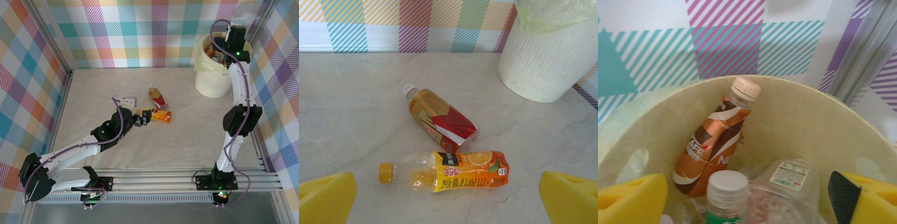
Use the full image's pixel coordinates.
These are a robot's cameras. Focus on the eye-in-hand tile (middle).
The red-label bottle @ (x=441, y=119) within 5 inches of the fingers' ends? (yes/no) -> No.
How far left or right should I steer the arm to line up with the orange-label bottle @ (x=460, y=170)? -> Around 0.9 inches right.
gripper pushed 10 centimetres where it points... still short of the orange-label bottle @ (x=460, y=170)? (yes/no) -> Yes.
